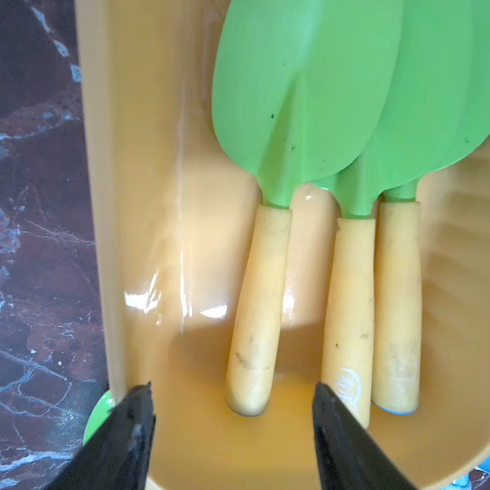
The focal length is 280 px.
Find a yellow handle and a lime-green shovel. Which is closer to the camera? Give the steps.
Yellow handle: pixel (260, 305), depth: about 13.6 cm
Lime-green shovel: pixel (301, 80), depth: about 10.7 cm
Depths: 10.7 < 13.6
Closer: lime-green shovel
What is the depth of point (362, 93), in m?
0.109
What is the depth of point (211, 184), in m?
0.134
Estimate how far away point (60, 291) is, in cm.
14.8
